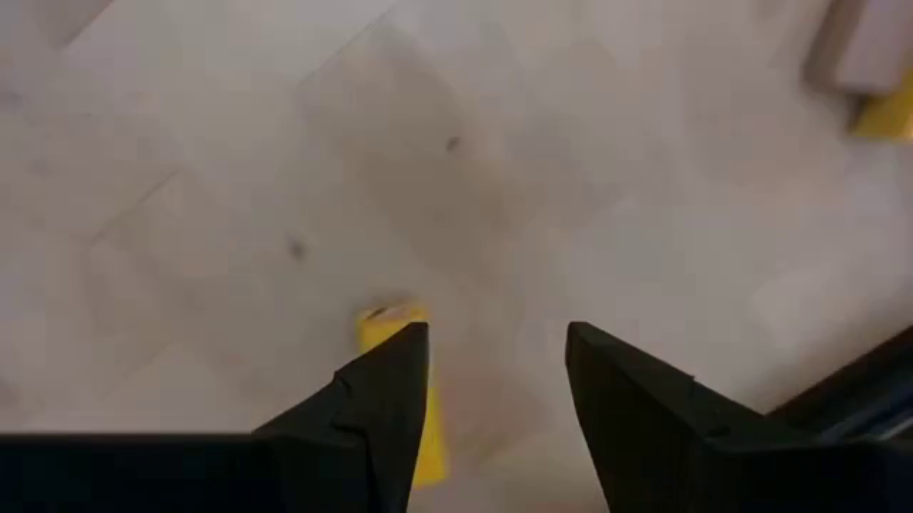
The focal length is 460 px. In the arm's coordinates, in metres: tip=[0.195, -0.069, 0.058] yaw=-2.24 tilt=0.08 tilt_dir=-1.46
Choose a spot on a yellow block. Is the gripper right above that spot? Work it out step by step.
Yellow block: at (381, 321)
Where the gripper would land: (477, 253)
Gap right in the image ≈ -0.037 m
Gap up in the image ≈ -0.023 m
Image right, in the arm's axes = (cos(yaw), sin(yaw)) = (cos(-2.24), sin(-2.24)) = (-0.620, -0.784)
Image up, in the arm's axes = (-sin(yaw), cos(yaw)) = (0.784, -0.620)
Move = gap right * image right + gap up * image up = -0.037 * (-0.620, -0.784) + (-0.023) * (0.784, -0.620) = (0.005, 0.043) m
Goal = tip + move = (0.195, -0.069) + (0.005, 0.043) = (0.200, -0.026) m
Length of the move = sqrt(0.005^2 + 0.043^2) = 0.043 m
Lined up (within 0.02 m)? 0.043 >= 0.02, so no
